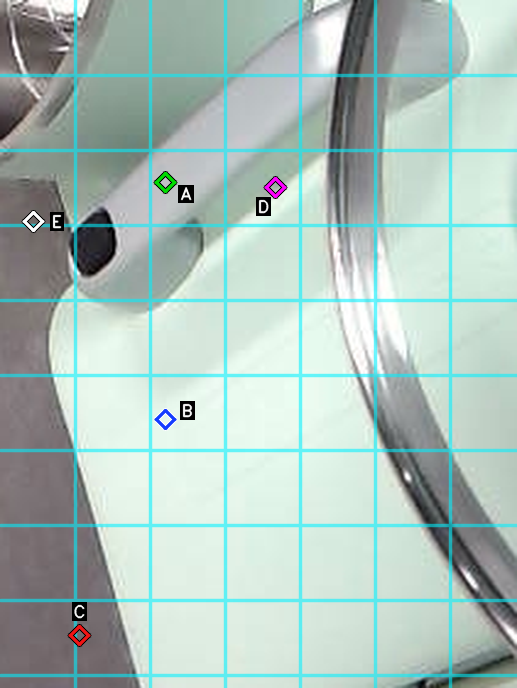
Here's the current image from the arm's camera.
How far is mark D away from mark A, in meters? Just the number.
0.035

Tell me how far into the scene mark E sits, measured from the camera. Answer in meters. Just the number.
0.565

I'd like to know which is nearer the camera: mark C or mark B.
mark B

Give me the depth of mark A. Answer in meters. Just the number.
0.313

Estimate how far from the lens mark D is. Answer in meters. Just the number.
0.329

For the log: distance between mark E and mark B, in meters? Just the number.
0.225

